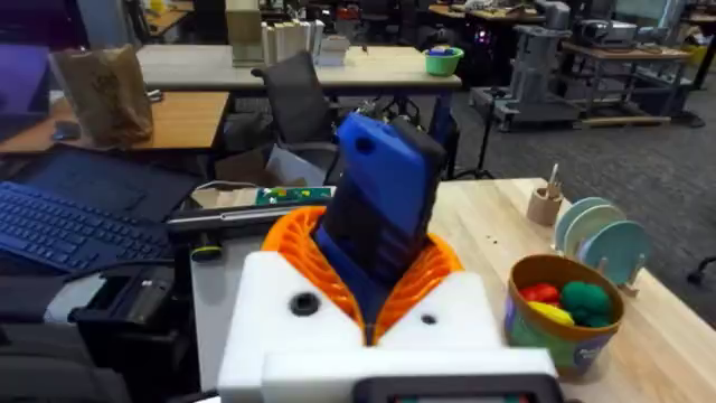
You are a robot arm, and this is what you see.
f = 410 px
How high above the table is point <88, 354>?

Its height is 6.1 inches.

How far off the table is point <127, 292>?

Its height is 7.5 inches.

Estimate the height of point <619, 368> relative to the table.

It's 0.0 inches up.

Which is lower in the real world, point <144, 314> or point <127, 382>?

Point <127, 382> is lower.

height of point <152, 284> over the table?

Its height is 7.6 inches.

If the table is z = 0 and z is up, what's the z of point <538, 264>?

It's 3.4 inches up.

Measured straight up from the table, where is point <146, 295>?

It's 7.6 inches up.

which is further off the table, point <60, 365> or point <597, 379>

It's point <60, 365>.

